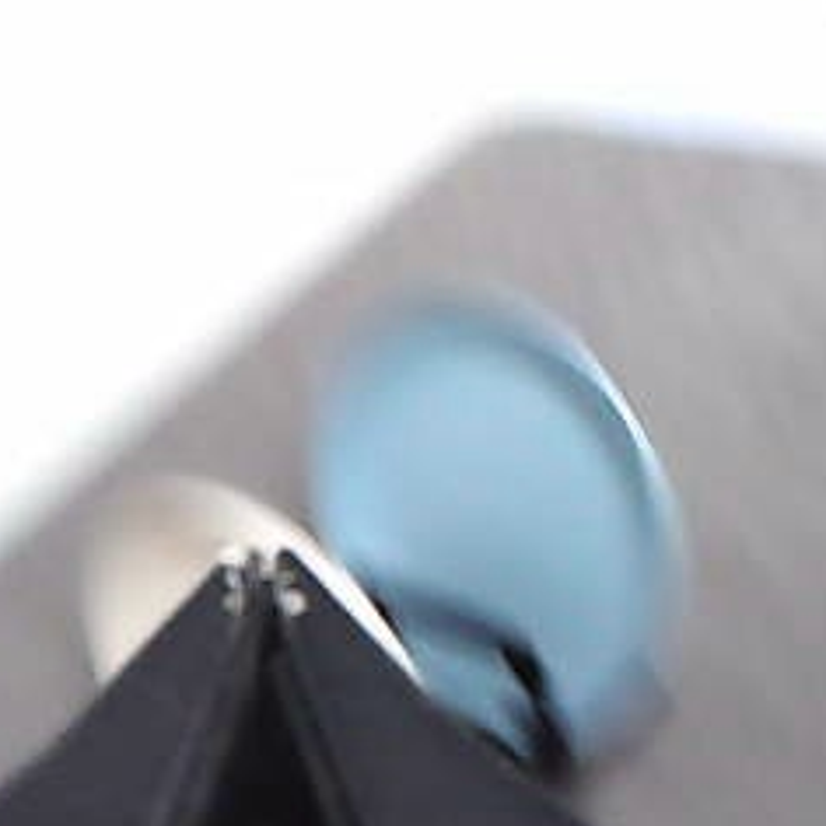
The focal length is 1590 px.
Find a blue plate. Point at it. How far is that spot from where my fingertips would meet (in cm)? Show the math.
Where the fingertips would meet: pixel (259, 603), depth ≈ 13.3 cm
Blue plate: pixel (488, 474), depth ≈ 75.4 cm
Ahead = object depth − fingertip depth = 75.4 − 13.3 = 62.1 cm
Right of the fingertips ≈ 10.8 cm
Down from the fingertips ≈ 6.4 cm
Total distance = √(ahead² + right² + down²) = √(62.1² + 10.8² + 6.4²) = 63.4 cm
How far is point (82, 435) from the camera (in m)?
1.049
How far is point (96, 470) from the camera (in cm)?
101.2
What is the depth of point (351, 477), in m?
0.788
